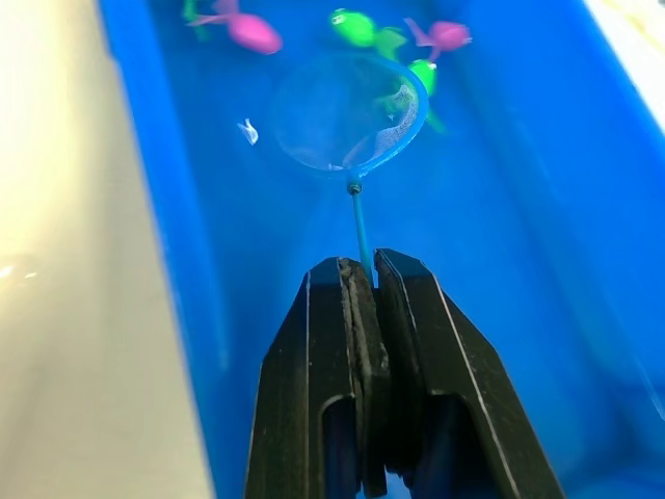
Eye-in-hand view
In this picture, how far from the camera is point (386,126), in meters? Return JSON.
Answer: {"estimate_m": 0.16}
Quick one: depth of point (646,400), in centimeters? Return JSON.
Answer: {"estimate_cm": 16}
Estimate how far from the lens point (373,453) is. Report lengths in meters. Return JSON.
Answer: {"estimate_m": 0.06}
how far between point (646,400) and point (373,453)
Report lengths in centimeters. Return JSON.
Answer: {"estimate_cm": 16}
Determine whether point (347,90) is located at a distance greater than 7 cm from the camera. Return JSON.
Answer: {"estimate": true}
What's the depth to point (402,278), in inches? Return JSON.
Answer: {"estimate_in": 3}
